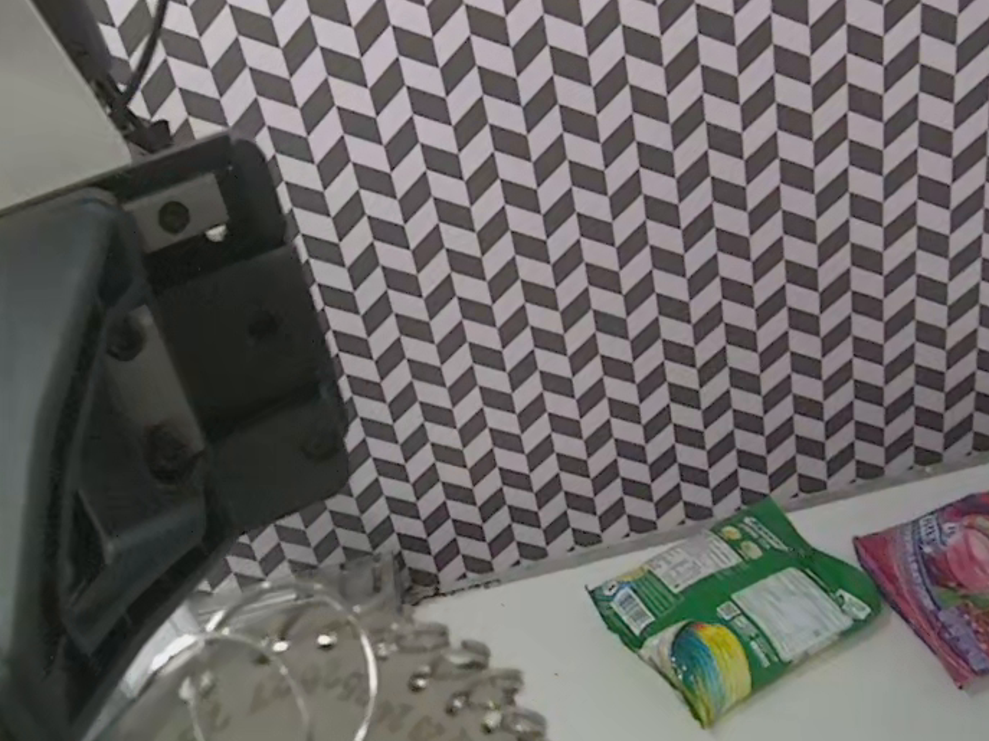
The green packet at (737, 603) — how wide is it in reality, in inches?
Around 5.9 in

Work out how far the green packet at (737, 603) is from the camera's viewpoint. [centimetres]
Around 68.0 cm

